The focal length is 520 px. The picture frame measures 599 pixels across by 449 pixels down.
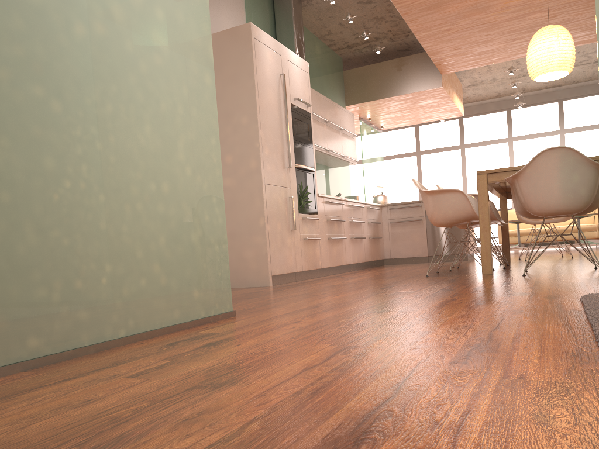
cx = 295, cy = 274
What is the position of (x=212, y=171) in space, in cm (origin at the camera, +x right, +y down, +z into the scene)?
(-38, -47, 234)

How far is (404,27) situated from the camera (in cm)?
743

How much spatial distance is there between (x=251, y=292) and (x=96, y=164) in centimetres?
235

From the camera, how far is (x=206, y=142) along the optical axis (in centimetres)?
231

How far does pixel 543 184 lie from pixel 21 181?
10.7ft

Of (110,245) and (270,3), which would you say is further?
(270,3)

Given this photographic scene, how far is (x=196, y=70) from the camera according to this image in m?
2.27

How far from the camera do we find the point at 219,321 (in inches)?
90.5

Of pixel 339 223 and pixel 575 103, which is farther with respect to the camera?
pixel 575 103

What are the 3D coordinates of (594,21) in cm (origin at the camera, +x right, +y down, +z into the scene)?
(359, -304, 619)

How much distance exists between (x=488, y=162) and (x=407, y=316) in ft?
35.4

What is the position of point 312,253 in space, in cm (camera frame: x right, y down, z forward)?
(17, -22, 534)

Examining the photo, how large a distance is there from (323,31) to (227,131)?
368 cm

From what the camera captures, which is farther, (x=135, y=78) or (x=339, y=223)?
(x=339, y=223)

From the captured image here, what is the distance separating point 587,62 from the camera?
955 cm

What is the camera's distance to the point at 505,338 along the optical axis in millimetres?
1435

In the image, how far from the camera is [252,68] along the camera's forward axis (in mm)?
4444

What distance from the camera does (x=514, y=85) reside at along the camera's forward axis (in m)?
9.11

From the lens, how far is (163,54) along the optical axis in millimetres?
2075

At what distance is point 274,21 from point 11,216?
574cm

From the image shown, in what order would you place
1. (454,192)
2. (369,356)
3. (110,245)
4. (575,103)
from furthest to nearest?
(575,103) → (454,192) → (110,245) → (369,356)

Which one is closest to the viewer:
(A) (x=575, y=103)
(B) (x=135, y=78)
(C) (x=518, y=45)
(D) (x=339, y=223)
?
(B) (x=135, y=78)

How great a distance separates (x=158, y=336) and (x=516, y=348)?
127 centimetres
